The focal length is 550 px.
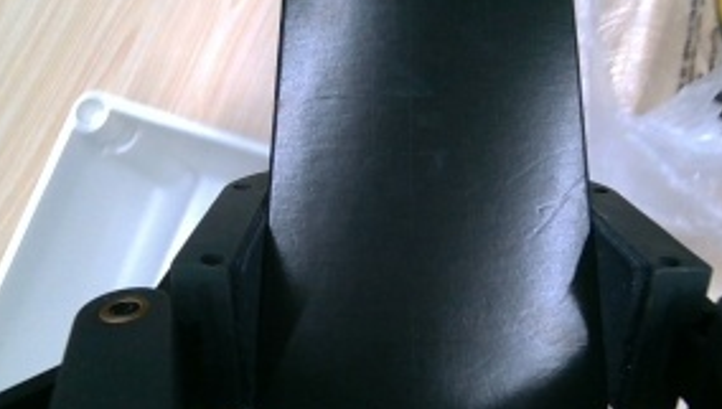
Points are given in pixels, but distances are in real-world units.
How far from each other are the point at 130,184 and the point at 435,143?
0.252 meters

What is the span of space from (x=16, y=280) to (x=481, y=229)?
0.781 feet

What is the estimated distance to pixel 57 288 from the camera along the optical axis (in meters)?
0.276

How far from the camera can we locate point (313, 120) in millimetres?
99

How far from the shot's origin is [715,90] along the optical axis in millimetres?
265

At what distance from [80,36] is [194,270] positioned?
13.71 inches

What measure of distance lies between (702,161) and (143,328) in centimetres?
30.0

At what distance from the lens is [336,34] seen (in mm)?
103

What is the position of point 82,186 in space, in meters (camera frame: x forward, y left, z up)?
(0.273, 0.136, 0.009)

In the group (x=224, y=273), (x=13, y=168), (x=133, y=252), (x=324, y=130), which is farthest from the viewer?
(x=13, y=168)

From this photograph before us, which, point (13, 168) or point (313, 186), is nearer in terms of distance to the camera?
point (313, 186)

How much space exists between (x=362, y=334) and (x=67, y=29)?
1.191 feet

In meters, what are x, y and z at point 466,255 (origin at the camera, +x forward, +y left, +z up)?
(0.090, -0.017, -0.008)

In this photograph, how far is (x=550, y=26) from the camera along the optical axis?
0.330ft

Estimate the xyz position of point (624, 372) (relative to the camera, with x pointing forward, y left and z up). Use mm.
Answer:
(81, -39, -25)

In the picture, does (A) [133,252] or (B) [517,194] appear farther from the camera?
(A) [133,252]

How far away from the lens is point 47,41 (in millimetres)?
366

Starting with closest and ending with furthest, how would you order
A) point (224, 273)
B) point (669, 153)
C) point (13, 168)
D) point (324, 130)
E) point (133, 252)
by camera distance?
point (224, 273) → point (324, 130) → point (669, 153) → point (133, 252) → point (13, 168)

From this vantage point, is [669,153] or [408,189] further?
[669,153]

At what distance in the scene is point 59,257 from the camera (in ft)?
0.894

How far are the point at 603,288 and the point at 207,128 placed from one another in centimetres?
19.7

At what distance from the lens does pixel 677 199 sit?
0.292m

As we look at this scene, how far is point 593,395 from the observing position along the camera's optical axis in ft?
0.274
